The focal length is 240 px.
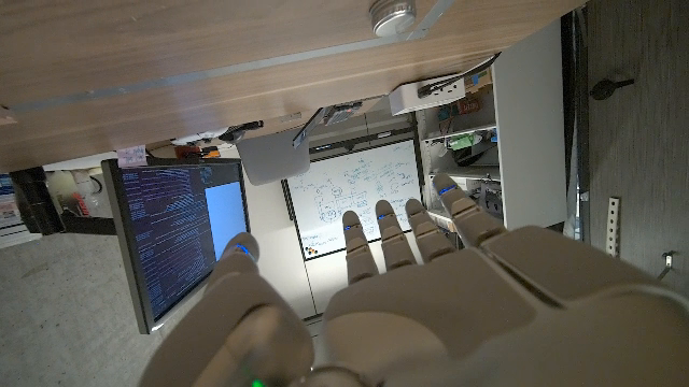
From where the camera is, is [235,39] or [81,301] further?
[81,301]

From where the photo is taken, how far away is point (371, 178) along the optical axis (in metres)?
2.102

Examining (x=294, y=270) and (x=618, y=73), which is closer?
(x=618, y=73)

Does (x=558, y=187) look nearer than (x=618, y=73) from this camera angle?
No

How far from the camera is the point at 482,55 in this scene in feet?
1.333

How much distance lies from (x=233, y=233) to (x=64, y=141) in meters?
0.683

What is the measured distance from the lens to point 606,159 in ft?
4.230

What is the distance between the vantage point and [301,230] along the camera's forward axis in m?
2.111

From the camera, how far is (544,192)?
4.865 ft

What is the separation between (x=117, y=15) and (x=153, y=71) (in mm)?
80

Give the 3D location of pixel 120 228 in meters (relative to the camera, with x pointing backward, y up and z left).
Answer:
(-0.510, -0.045, 0.482)

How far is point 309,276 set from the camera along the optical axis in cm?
243.7

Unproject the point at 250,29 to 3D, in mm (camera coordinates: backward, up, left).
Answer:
(-188, 128, 75)

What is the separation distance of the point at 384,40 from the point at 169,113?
0.300m

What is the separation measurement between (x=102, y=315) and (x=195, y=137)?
1.118 metres

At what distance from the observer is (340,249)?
2179 millimetres

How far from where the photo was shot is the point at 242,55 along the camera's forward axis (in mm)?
223

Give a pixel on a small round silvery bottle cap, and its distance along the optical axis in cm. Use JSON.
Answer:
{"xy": [393, 16], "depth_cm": 18.8}
